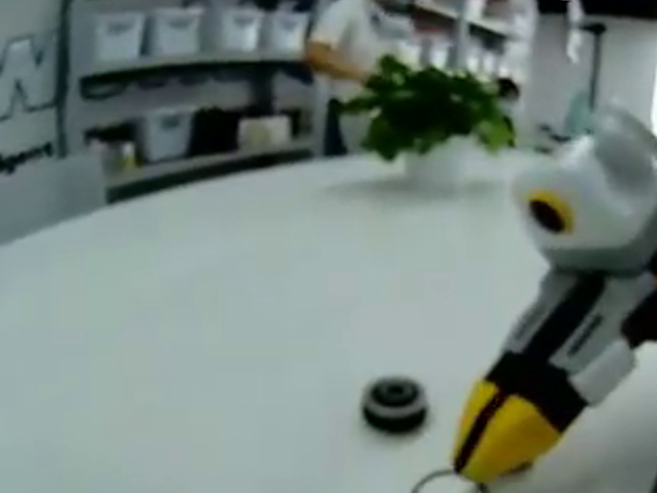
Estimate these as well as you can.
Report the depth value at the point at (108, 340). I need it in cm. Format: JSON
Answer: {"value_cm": 40.4}
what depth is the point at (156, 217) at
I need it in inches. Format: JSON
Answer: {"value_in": 34.6}
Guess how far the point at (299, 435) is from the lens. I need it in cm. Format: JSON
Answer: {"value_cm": 26.8}
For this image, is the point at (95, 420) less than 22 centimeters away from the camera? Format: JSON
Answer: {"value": false}
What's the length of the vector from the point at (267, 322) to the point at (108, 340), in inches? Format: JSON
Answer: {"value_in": 6.6}
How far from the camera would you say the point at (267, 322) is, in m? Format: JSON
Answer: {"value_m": 0.419}
